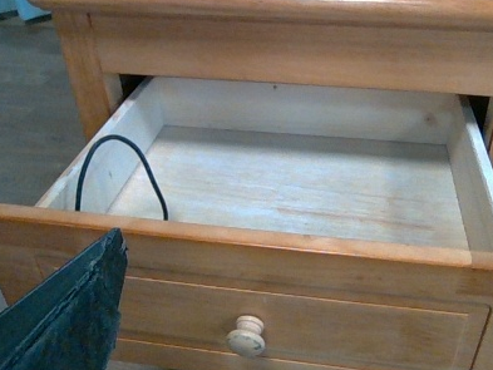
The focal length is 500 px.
The left-right offset of the round pale knob with respect to the end effector is 3.1 centimetres left.
The axial distance from the jaws to the drawer at pixel (338, 216) is 28.8 centimetres.
To reach the drawer at pixel (338, 216), the hand has to go right.
Along the tool axis, the round pale knob sits beyond the tool tip by 12.8 centimetres.
Viewed through the wrist-mounted camera, the round pale knob is displaced vertically from the gripper's boresight by 20.3 centimetres down.
